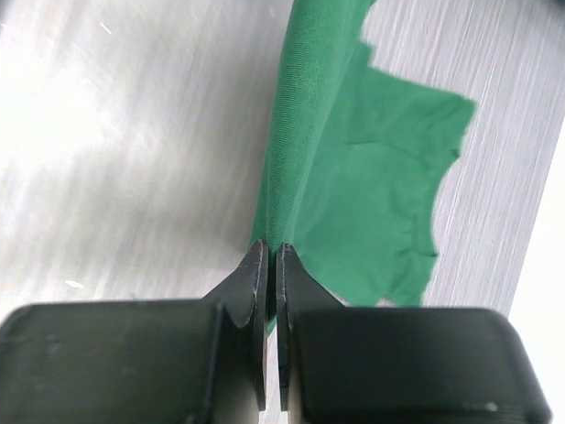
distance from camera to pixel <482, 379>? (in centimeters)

around 3.1 centimetres

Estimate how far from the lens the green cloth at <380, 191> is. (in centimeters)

around 40.1 centimetres

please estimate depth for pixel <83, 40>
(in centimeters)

around 25.8 centimetres

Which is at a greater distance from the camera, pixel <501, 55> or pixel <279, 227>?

pixel <501, 55>

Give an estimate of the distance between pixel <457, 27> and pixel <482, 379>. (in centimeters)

around 52.1 centimetres

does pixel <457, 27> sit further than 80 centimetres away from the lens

no

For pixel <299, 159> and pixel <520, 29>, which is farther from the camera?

pixel <520, 29>

